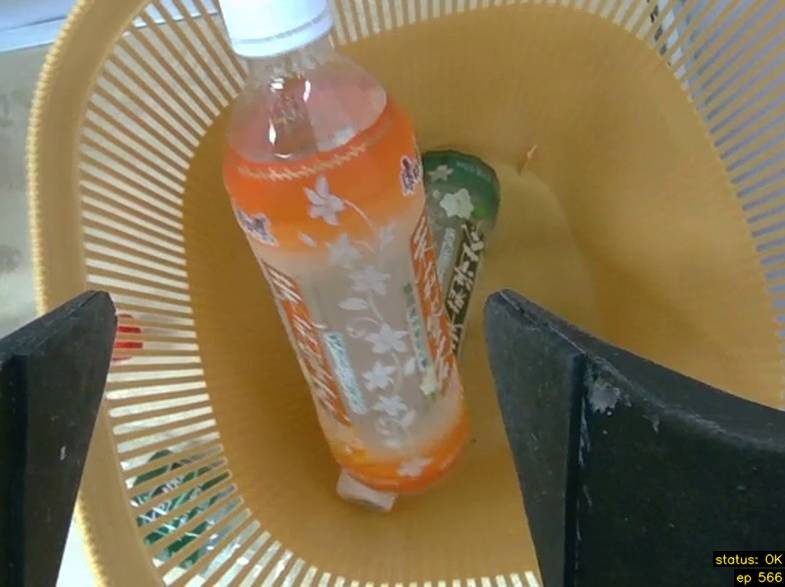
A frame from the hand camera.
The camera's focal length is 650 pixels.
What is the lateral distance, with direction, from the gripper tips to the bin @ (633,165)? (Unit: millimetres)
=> right by 170 millimetres
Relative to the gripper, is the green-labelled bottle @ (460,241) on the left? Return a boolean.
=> false
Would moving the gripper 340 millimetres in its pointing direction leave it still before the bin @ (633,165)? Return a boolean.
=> false
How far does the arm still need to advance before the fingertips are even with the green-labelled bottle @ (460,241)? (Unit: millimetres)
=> around 151 millimetres
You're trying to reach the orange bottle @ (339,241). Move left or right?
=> right
